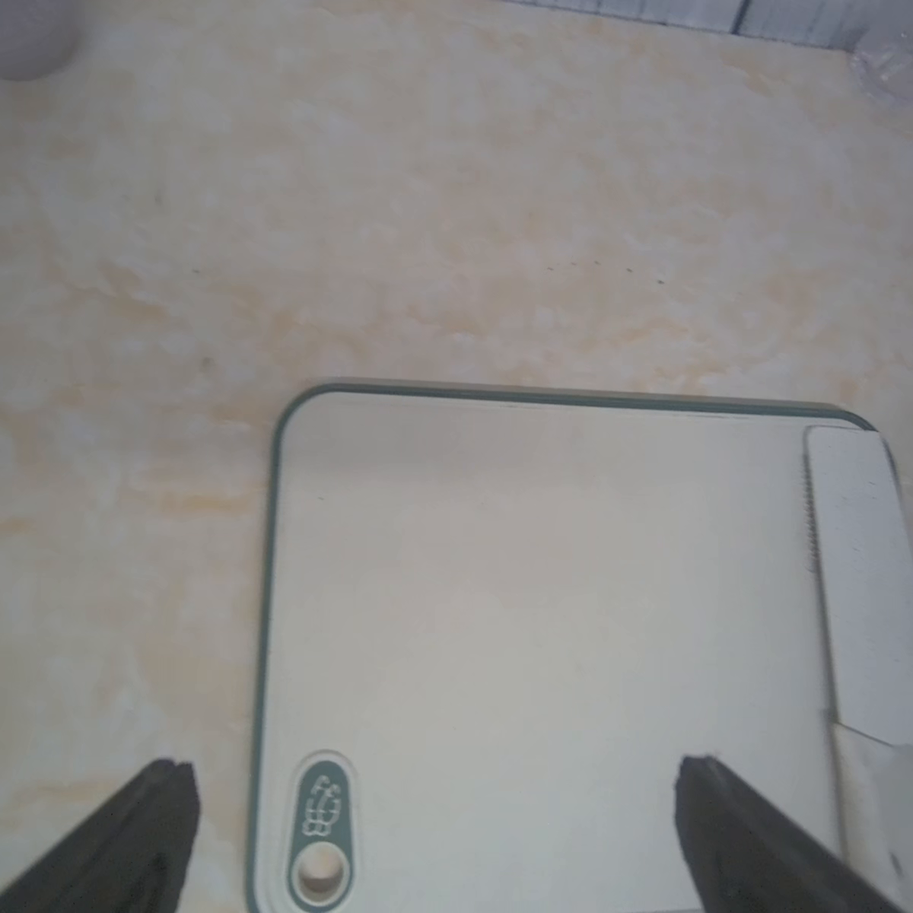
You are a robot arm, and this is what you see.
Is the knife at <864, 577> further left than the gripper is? No.
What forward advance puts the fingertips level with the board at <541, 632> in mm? 155 mm.
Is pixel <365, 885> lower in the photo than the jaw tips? Yes.
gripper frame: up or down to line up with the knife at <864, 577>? Down.
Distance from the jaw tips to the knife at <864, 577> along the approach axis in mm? 195 mm.
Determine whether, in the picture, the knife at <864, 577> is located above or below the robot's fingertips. Above.
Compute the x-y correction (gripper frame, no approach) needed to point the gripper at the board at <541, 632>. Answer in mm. 75 mm to the right and 120 mm down.
